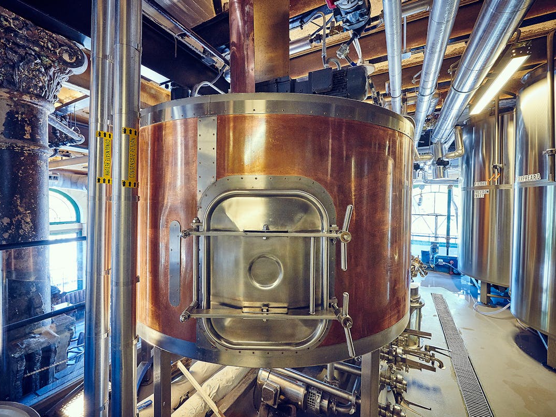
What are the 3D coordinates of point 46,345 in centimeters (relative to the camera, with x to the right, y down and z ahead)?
(-223, 132, 254)

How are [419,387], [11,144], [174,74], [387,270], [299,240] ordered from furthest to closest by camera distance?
1. [419,387]
2. [174,74]
3. [11,144]
4. [387,270]
5. [299,240]

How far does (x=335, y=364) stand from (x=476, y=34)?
3.36 metres

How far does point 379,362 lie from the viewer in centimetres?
214

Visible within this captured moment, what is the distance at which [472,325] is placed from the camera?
5.10 meters

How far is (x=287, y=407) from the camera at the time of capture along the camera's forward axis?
9.55ft

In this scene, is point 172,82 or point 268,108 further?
point 172,82

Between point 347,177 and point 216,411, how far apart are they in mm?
2205

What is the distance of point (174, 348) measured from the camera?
177 centimetres

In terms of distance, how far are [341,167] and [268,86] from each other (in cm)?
92

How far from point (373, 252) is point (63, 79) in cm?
327

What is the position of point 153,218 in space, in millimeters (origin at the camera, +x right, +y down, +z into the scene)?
(-853, 68, 1835)

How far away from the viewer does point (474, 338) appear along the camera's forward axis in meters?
4.62

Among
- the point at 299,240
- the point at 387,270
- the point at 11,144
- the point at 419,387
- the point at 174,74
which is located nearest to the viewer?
the point at 299,240

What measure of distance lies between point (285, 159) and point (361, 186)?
520mm

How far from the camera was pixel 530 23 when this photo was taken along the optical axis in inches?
125

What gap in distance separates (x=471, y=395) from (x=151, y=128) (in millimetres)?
4370

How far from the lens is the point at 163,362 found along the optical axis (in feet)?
6.38

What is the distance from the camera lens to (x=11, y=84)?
2.27m

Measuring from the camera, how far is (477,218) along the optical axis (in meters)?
5.85

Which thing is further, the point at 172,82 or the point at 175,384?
the point at 172,82

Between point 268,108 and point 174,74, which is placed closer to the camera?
point 268,108

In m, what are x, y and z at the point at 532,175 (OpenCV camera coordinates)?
(3.19, -0.42, 3.62)
